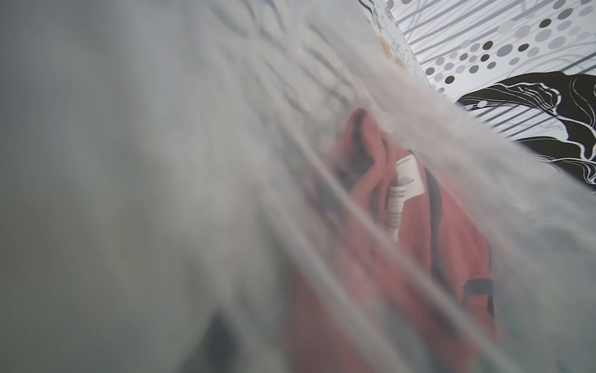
[request] Does the camera see the point at (411, 328) at a greater distance than the point at (398, 55)?
[reply] No
[request] If you stretched a string from the point at (374, 315) straight to the point at (400, 361), how long would it be?
[reply] 69 millimeters
[request] Next: depth of the point at (443, 76) minus depth of the point at (400, 361).
[reply] 254 millimeters
[request] Checking: how far is the point at (374, 315) from my camera right now?
[reply] 132 millimeters
[request] how far away is the point at (80, 76) from the camera in this shot
[reply] 76 millimeters
[request] Please report the distance between the lens and the point at (396, 50).
[reply] 279 millimeters
[request] How far from the point at (398, 55) is the point at (80, 76)?
[reply] 316 millimeters
